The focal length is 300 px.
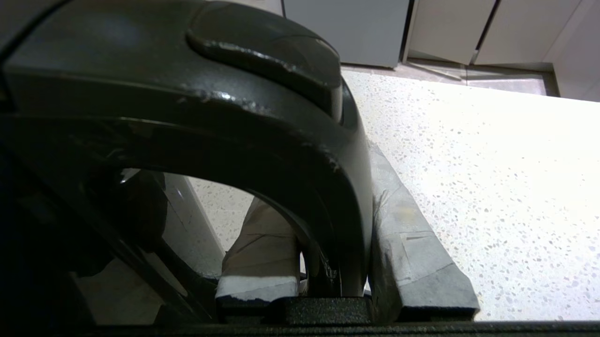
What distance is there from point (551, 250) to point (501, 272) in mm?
48

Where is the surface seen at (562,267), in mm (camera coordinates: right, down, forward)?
(213, 81, 245)

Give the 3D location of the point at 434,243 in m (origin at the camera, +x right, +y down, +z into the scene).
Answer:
(0.034, 0.019, 0.077)

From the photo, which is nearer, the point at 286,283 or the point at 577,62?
the point at 286,283

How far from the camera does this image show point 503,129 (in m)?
0.33

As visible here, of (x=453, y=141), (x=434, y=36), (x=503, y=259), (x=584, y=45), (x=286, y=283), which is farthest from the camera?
(x=434, y=36)

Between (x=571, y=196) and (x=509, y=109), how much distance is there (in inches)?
4.66

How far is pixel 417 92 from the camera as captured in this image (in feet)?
1.22

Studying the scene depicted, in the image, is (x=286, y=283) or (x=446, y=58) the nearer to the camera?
(x=286, y=283)

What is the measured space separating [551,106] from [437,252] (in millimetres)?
376

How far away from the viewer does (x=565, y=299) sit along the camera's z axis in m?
0.23

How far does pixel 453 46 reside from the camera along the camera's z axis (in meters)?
1.46

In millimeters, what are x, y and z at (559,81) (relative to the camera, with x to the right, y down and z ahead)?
(1139, -385, 1323)

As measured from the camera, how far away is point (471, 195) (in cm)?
28.5

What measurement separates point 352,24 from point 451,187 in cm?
139.0

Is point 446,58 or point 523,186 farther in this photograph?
point 446,58

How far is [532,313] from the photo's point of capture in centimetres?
23.3

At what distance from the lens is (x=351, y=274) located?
80 mm

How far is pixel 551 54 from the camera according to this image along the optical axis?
135.9 cm

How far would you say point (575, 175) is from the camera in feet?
0.92

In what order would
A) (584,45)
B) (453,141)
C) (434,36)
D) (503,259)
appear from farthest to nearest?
(434,36), (584,45), (453,141), (503,259)

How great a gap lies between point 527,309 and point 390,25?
145.5cm

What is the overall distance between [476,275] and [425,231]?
21.9 centimetres
